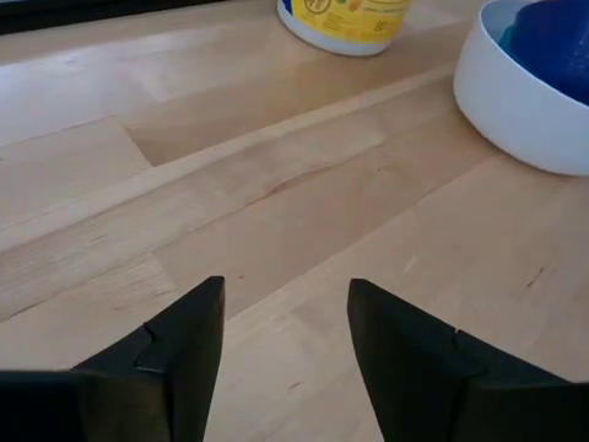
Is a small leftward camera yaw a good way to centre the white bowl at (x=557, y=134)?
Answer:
No.
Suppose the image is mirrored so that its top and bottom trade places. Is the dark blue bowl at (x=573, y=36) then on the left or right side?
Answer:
Right.
